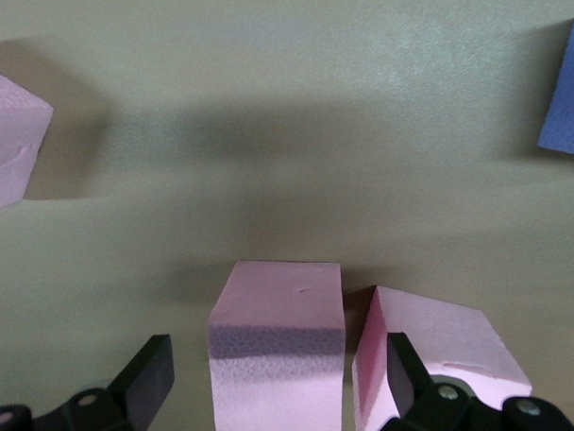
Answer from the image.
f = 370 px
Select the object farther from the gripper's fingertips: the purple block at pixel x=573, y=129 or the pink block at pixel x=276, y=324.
purple block
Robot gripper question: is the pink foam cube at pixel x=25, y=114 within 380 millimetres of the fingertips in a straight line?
yes
